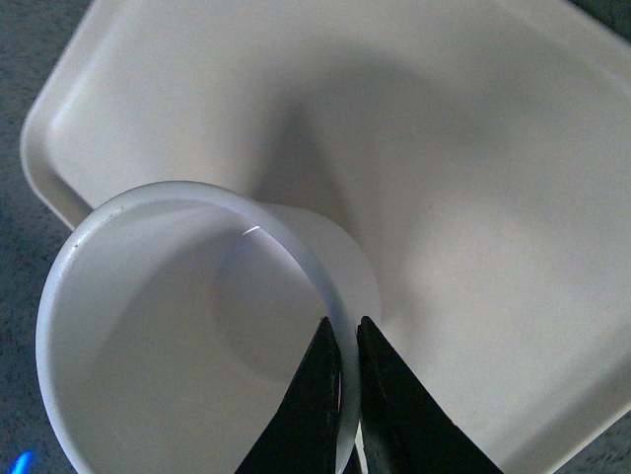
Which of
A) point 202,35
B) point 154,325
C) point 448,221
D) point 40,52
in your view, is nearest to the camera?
point 154,325

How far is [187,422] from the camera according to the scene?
13.5 centimetres

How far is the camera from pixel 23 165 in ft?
0.69

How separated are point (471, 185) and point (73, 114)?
8.19 inches

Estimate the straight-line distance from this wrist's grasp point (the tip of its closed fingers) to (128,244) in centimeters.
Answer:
6.9

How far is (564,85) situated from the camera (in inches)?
6.14

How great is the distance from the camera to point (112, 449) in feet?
0.36

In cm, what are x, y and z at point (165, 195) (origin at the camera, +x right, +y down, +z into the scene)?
(-3.5, -1.1, 9.2)

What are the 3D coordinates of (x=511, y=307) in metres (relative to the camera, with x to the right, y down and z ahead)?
(0.082, 0.027, 0.163)

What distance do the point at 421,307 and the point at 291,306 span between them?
0.06 meters

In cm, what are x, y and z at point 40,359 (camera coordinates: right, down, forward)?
(-7.3, 3.2, 10.4)

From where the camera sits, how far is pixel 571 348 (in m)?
0.16

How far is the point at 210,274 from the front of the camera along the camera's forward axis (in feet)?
0.58

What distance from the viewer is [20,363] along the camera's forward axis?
0.763ft

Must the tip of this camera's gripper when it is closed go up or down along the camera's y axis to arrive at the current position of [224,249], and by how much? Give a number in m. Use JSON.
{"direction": "up", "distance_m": 0.019}

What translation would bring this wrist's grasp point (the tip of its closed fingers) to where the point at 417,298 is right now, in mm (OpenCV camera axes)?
(37, 2, 71)

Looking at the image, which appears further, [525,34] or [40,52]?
[40,52]

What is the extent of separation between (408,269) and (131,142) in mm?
154

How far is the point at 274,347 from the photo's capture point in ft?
0.58

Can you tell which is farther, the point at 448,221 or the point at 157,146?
the point at 157,146

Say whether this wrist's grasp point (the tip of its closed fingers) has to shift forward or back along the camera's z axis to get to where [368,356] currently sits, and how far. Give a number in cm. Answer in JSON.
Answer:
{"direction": "back", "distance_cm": 1.8}

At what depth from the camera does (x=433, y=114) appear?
0.17 metres

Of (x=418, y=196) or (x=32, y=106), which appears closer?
(x=418, y=196)

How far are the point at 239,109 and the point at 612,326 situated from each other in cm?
18.6

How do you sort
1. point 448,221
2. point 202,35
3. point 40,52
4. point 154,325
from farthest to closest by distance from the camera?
point 40,52 > point 202,35 > point 448,221 > point 154,325

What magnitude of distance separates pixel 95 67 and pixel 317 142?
0.13m

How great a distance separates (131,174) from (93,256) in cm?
11.1
